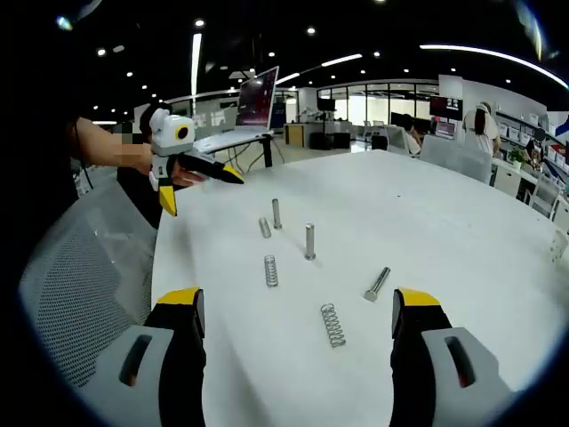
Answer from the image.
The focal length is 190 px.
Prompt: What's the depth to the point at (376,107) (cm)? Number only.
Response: 438.1

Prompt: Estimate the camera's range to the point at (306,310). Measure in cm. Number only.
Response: 18.8

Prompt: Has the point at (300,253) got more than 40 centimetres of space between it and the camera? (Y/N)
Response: N

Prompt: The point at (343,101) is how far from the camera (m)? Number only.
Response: 4.767

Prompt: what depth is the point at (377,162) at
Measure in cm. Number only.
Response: 70.7

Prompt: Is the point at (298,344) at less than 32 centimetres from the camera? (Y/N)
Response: Y

